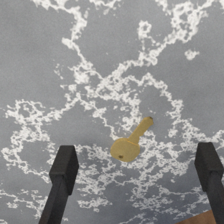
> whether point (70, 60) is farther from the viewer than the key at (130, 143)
No
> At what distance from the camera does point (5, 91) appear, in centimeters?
Around 15 centimeters
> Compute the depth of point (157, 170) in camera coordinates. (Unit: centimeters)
Around 18 centimeters
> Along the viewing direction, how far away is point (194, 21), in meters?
Around 0.11 meters
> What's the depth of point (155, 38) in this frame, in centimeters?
Around 12 centimeters
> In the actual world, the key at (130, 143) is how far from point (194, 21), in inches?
Around 4 inches
